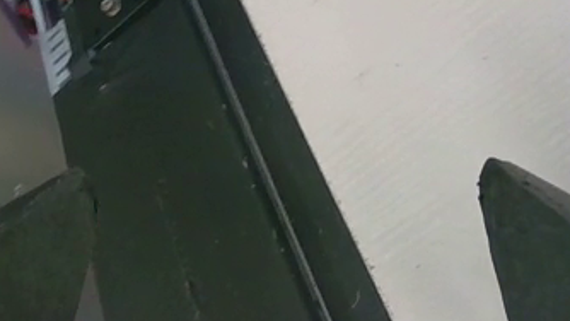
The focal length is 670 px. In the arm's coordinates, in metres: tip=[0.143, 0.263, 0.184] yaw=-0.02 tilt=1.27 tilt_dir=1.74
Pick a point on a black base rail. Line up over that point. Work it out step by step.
Black base rail: pixel (205, 245)
Going straight down, the gripper lands at: (501, 250)
Error right in the picture ≈ -0.162 m
Error up in the picture ≈ 0.013 m
Picture right, in the arm's axes = (cos(yaw), sin(yaw)) = (cos(-0.02), sin(-0.02)) = (1.000, -0.020)
Picture up, in the arm's axes = (-sin(yaw), cos(yaw)) = (0.020, 1.000)
Move = error right · picture right + error up · picture up = -0.162 · (1.000, -0.020) + 0.013 · (0.020, 1.000) = (-0.162, 0.016) m
New position = tip + move = (0.143, 0.263) + (-0.162, 0.016) = (-0.019, 0.279) m
Length of the move = √((-0.162)² + 0.016²) = 0.163 m
Lined up before the move (within 0.02 m)? 0.163 ≥ 0.02, so no
